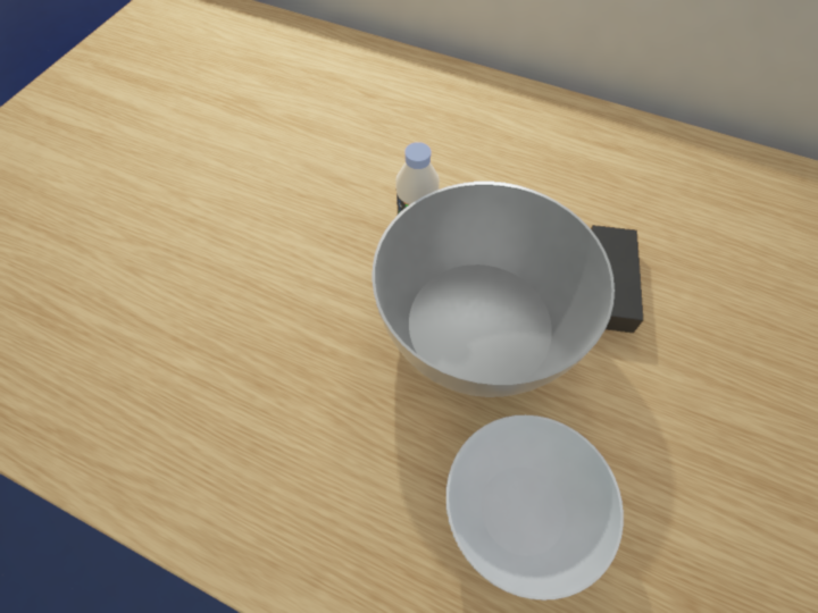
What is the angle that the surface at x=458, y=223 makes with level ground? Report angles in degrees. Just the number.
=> 73
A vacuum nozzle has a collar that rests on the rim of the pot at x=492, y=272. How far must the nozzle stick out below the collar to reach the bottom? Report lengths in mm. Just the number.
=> 117
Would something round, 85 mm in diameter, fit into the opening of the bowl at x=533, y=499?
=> Yes
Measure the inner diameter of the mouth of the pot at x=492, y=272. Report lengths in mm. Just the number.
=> 250
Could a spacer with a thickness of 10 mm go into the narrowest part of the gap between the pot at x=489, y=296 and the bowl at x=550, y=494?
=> Yes
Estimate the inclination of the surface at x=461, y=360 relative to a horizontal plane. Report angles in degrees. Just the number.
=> 0
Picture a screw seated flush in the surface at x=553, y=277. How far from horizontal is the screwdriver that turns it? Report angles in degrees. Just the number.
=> 24
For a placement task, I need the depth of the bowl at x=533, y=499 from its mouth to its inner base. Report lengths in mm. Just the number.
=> 57
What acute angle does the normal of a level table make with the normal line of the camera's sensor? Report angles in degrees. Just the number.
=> 30
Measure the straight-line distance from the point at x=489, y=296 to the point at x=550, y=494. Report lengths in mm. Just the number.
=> 250
